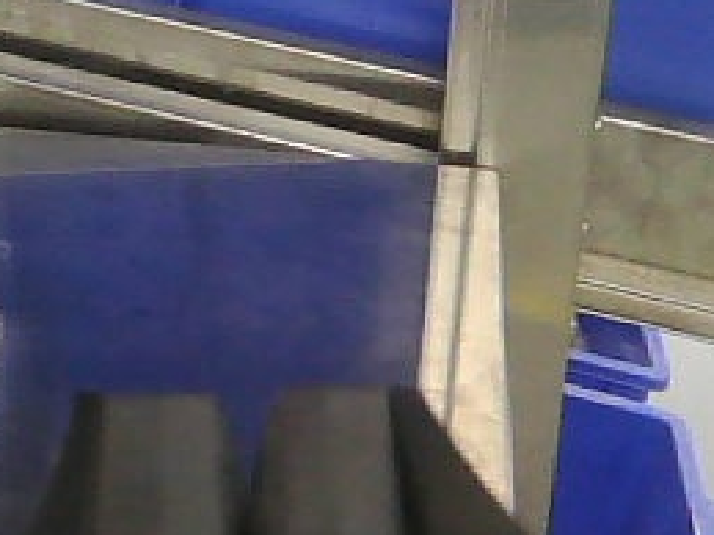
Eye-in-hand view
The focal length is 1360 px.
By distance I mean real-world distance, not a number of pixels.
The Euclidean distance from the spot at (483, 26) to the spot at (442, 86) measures 4.2 centimeters.
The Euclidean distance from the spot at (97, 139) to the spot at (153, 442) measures 48.5 centimeters.
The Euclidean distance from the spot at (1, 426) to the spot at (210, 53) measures 26.1 centimeters.
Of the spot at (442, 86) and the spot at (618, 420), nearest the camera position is the spot at (442, 86).
